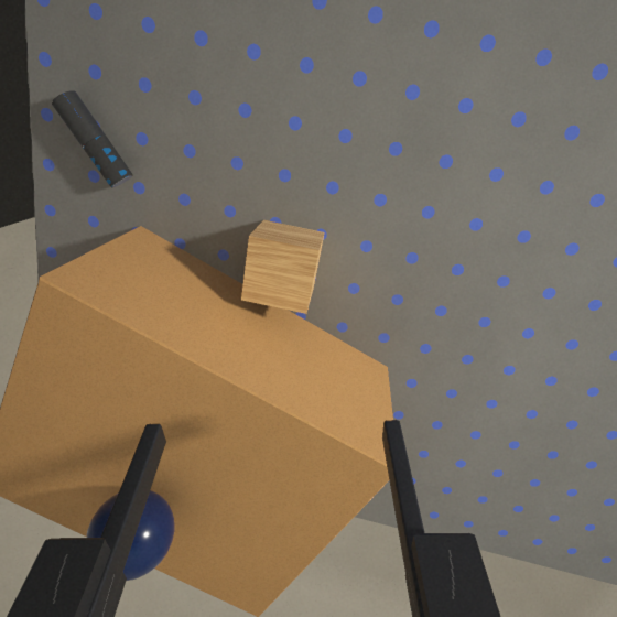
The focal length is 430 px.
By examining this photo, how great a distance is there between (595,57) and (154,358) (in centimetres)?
24.8

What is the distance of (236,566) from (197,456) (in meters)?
0.081

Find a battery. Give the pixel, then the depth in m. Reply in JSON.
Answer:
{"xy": [91, 138], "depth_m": 0.230}

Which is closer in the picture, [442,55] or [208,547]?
[442,55]

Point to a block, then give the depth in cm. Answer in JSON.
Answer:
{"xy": [281, 266], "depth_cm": 22.4}

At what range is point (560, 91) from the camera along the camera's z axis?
0.688ft

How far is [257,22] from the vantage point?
0.212 m

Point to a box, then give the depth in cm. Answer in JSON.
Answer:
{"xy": [219, 403], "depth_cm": 19.5}

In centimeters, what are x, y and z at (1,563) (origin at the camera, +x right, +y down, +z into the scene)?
(-119.3, 99.1, 166.0)

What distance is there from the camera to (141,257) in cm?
23.3

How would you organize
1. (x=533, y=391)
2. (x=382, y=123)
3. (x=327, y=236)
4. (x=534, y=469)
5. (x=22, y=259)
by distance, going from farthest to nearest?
1. (x=22, y=259)
2. (x=534, y=469)
3. (x=533, y=391)
4. (x=327, y=236)
5. (x=382, y=123)

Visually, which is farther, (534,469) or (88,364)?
(534,469)

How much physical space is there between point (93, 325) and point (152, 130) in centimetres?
11.9

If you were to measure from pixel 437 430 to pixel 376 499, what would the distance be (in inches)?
3.21

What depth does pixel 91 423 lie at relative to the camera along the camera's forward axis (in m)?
0.209

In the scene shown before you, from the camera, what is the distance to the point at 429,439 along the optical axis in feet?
0.998

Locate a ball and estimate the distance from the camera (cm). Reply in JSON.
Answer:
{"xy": [147, 537], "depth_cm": 19.4}

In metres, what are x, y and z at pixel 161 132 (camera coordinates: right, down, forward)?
(-0.082, -0.098, 0.238)

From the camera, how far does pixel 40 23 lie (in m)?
0.223

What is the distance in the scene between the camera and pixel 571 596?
1386mm

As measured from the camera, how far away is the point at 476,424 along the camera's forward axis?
0.295m
